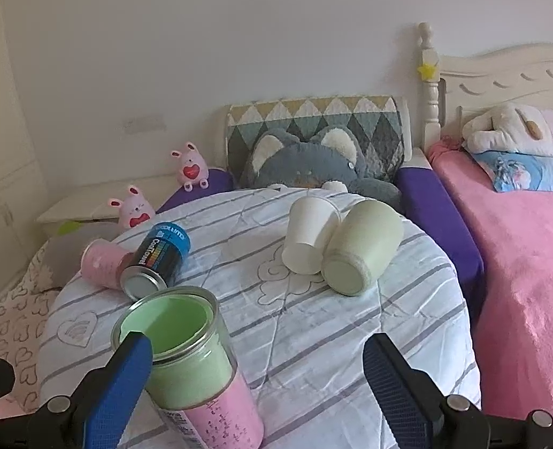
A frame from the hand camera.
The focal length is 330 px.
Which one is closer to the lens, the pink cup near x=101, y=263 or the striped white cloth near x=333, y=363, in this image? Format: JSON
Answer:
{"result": "striped white cloth"}
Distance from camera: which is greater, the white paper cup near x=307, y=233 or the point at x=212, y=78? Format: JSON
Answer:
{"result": "point at x=212, y=78"}
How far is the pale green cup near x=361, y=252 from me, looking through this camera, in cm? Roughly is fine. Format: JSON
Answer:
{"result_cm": 34}
